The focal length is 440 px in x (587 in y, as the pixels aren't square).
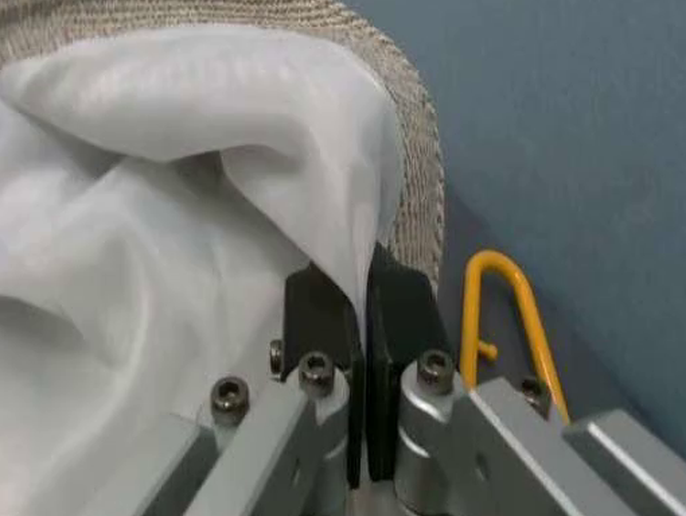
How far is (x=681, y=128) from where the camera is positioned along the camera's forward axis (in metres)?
0.29

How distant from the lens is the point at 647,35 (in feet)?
0.94

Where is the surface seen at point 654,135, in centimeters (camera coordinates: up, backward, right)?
(5.9, -29.9, 20.0)

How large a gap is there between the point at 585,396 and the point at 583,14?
0.666ft

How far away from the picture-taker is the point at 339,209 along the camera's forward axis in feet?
0.41

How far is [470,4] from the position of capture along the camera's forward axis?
35.3 centimetres

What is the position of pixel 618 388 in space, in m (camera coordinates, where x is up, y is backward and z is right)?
(-0.078, -0.361, 0.217)

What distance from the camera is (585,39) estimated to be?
12.12 inches

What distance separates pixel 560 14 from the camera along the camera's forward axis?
12.33 inches

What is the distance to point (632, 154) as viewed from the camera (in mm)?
311

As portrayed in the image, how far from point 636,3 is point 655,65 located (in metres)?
0.03

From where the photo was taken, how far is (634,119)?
0.30m

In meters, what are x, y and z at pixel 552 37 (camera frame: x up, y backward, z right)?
(0.116, -0.321, 0.146)

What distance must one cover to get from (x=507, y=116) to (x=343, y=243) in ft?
0.93

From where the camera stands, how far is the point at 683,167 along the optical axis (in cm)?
29.4
